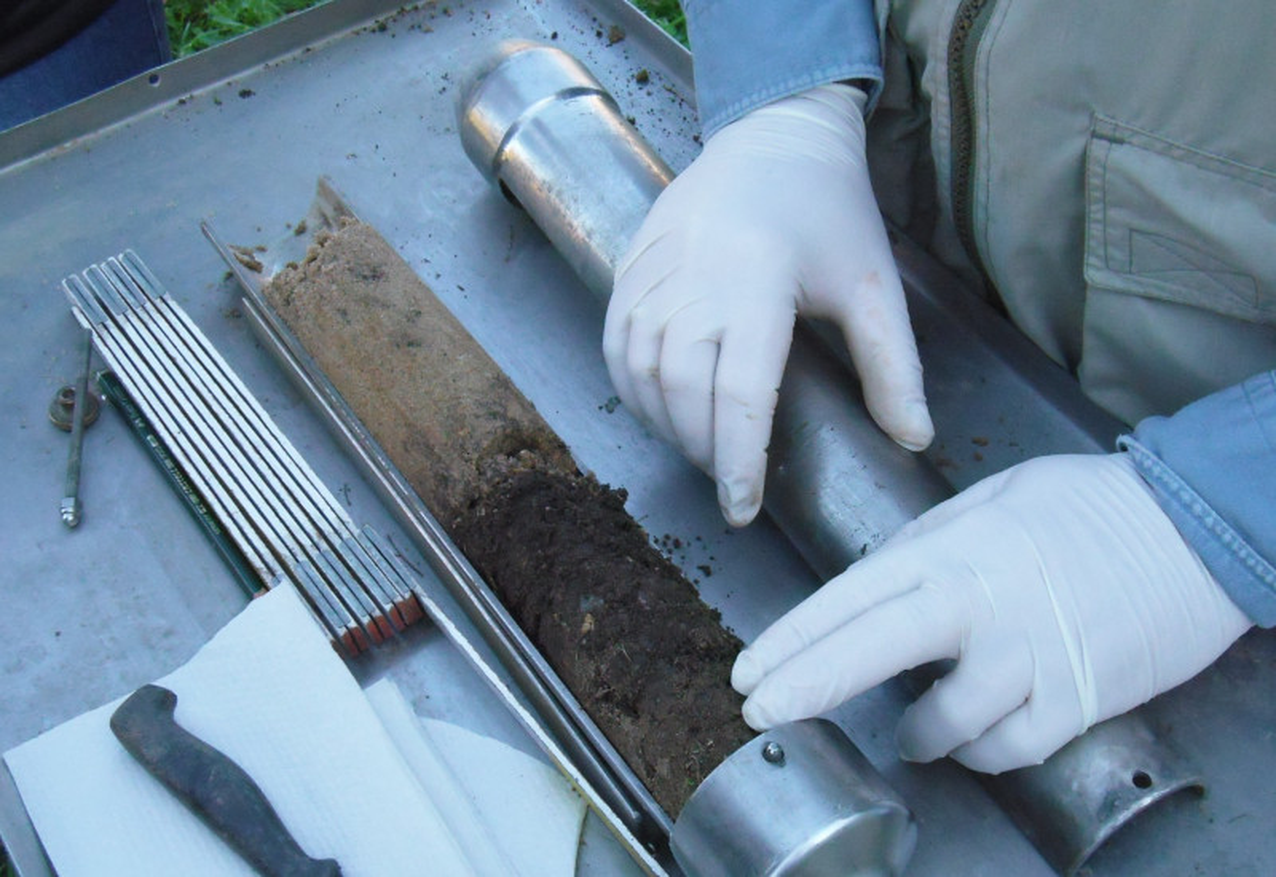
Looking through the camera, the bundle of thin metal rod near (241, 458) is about 27 inches away.
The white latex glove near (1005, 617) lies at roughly 23 inches from the camera.
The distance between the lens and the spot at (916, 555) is 23 inches.
